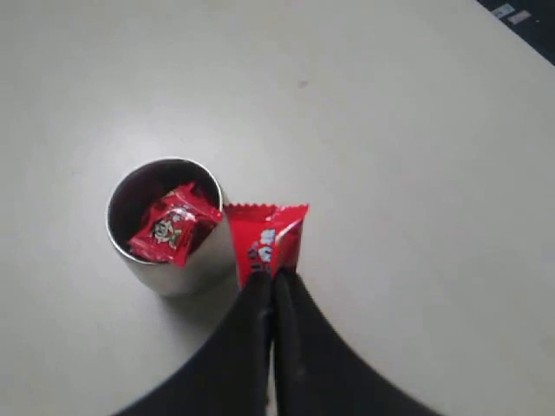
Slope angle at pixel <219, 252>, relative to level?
88 deg
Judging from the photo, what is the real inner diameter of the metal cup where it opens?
2.5 inches
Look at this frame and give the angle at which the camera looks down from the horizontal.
63 deg
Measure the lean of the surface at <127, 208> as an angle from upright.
14 deg
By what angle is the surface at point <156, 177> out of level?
71 deg
